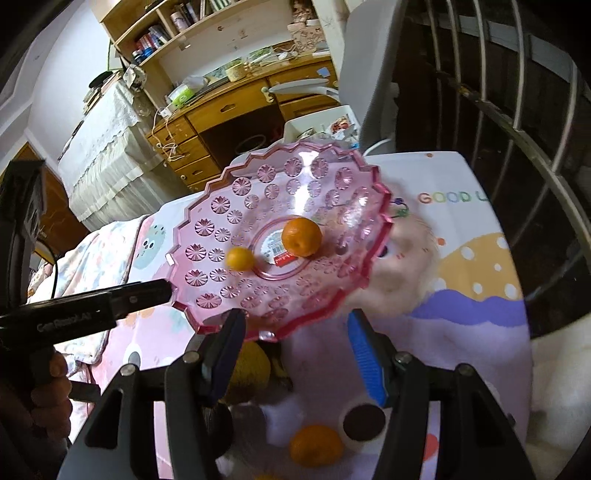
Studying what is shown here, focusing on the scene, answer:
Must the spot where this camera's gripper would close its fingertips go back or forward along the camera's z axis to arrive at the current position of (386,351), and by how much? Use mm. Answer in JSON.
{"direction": "back", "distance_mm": 56}

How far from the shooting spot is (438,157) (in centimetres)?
29.1

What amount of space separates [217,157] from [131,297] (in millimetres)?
1342

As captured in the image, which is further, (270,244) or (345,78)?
(345,78)

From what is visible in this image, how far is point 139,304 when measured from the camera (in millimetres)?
122

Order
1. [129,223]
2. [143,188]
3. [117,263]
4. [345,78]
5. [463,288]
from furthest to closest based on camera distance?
[143,188], [129,223], [117,263], [345,78], [463,288]

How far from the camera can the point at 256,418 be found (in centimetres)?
19.0

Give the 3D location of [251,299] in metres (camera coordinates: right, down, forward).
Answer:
(-0.049, 0.049, 0.241)

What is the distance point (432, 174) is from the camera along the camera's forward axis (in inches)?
10.95

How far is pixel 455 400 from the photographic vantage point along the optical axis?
0.04 meters

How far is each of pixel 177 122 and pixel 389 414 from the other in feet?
4.58

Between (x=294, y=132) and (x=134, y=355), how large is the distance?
81.3 cm

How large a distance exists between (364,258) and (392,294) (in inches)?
2.80

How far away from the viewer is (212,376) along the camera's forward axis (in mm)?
66

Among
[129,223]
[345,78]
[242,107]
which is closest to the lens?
[345,78]

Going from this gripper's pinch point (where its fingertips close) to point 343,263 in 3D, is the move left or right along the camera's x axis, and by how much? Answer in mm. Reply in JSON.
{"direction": "right", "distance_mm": 44}

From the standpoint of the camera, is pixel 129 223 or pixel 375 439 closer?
pixel 375 439

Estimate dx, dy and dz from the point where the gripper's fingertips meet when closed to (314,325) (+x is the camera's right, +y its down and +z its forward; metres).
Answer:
(0.018, 0.037, 0.099)

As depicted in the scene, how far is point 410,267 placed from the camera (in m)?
0.22

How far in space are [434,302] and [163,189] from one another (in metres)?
1.60

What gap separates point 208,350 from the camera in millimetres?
78

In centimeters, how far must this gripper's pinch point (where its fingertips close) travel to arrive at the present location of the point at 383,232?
10.4

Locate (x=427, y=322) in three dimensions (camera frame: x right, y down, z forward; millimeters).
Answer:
(128, 66, 189)

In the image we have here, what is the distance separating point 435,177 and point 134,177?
1609mm

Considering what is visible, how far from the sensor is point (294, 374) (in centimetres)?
20.6

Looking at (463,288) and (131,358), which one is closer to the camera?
(463,288)

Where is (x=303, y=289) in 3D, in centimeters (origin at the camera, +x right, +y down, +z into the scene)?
(0.7, 3.5, 23.0)
